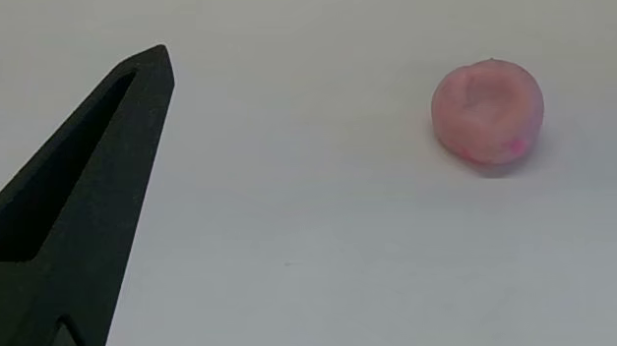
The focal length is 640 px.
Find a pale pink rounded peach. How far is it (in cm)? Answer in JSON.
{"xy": [486, 98], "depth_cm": 33.9}
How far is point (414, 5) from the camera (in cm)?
47.7
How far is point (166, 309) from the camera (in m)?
0.281
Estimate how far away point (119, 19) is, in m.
0.476
